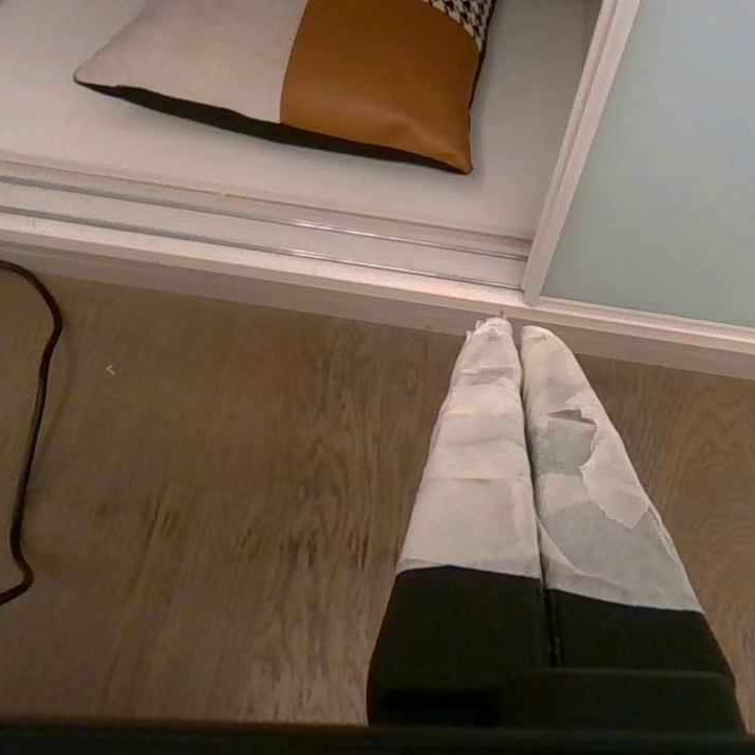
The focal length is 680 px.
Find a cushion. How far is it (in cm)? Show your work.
Pixel: (333, 74)
Edge pixels: (111, 40), (474, 86)
Apparent size = √((474 - 111)² + (86 - 40)²) = 366 px
Real size ≈ 39.9 cm
Depth = focal length · real size / apparent size = 680 · 39.9 / 366 = 74.1 cm
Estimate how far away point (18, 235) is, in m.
0.75
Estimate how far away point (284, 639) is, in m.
0.66
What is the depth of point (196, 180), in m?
0.79
